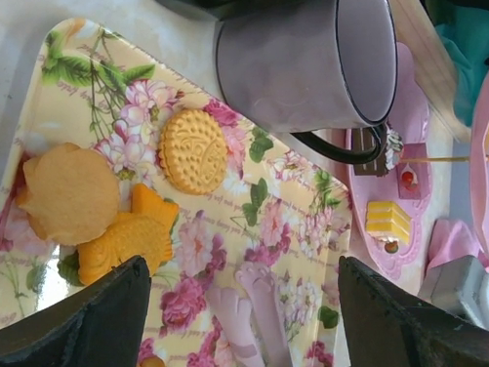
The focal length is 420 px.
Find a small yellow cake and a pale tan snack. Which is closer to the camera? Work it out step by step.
Small yellow cake: pixel (387, 218), depth ~ 42.4 cm
Pale tan snack: pixel (67, 198), depth ~ 17.2 cm
Depths: 17.2 < 42.4
Closer: pale tan snack
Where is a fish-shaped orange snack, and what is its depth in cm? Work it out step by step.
Location: (137, 236)
Opposite edges: (110, 225), (156, 269)
Span in the image = sqrt((156 - 110)**2 + (269 - 225)**2) = 64 px
True span ~ 3.1 cm
Depth = focal length * true span / span in the image = 420 * 3.1 / 64 = 20.3 cm
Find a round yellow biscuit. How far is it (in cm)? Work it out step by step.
Location: (191, 144)
Opposite edges: (193, 109), (193, 193)
Span in the image = 193 - 109 = 84 px
True span ~ 4.7 cm
Depth = focal length * true span / span in the image = 420 * 4.7 / 84 = 23.5 cm
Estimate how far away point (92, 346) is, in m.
0.093
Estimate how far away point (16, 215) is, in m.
0.172
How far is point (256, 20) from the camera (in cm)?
24.2
